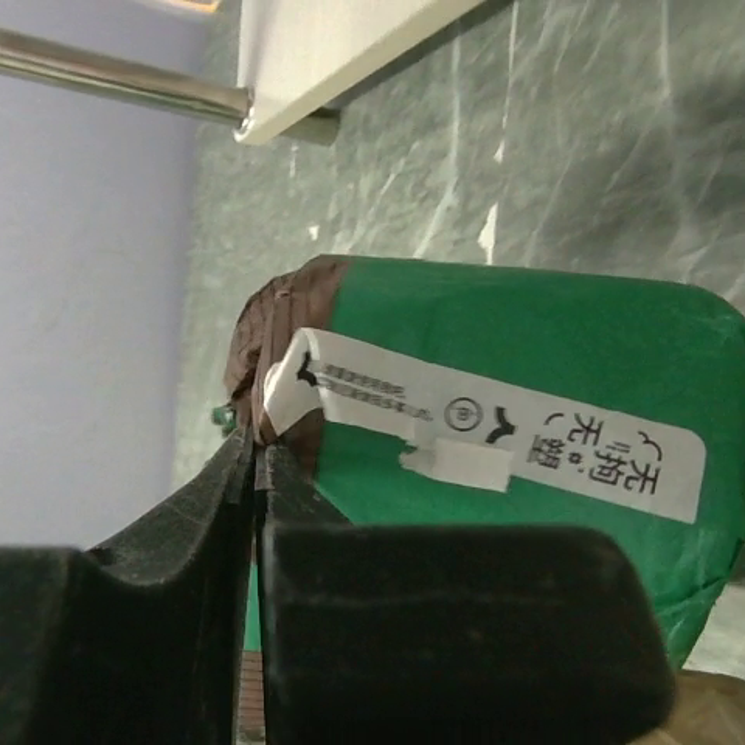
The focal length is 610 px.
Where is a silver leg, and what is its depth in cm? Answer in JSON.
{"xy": [154, 89], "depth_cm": 36.9}
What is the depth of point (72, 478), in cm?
73.2
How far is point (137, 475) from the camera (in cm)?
76.2
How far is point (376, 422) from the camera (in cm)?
13.8
